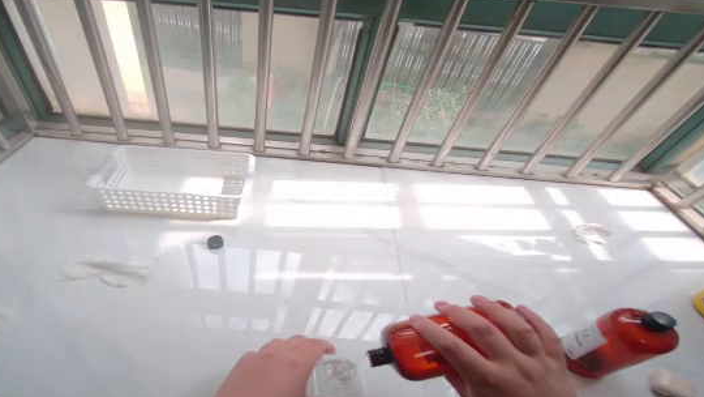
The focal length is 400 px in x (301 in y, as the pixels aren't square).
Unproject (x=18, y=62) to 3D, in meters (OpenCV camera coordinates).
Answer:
(-0.667, -0.360, 0.764)

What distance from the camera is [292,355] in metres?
0.37

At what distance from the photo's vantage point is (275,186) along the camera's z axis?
791 millimetres

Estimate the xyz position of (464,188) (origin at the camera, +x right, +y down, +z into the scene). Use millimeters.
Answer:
(227, -21, 897)

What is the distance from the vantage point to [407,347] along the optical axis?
1.259 ft

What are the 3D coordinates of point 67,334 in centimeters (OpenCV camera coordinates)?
(-36.2, 22.6, 44.0)

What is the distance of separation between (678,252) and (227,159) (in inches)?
35.42

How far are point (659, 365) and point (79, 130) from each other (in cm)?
114.1

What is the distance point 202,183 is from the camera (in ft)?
2.49

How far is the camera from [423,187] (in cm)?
86.9

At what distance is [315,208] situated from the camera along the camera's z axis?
0.76 m

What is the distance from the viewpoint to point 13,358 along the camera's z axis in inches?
15.63

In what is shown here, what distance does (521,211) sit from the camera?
2.851 ft

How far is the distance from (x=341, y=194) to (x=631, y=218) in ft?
1.95

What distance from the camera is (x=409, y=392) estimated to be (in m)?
0.46
